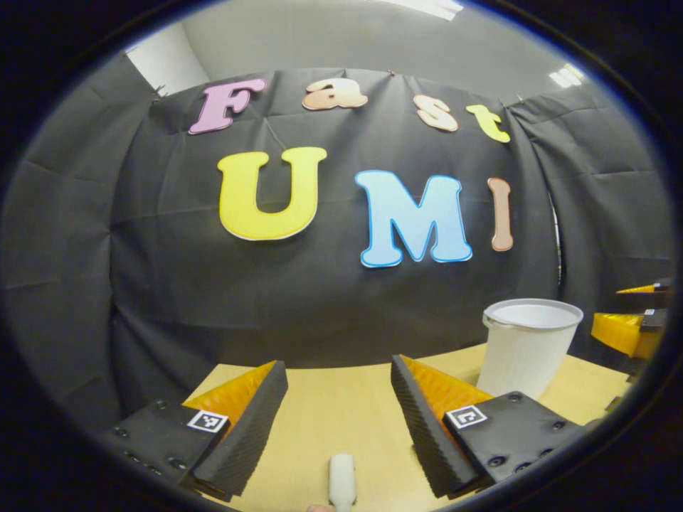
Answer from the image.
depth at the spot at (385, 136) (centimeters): 68.7
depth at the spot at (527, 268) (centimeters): 73.4
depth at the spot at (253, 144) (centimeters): 63.5
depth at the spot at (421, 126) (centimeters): 71.0
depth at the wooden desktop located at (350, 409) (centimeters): 42.1
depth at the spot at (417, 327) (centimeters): 67.4
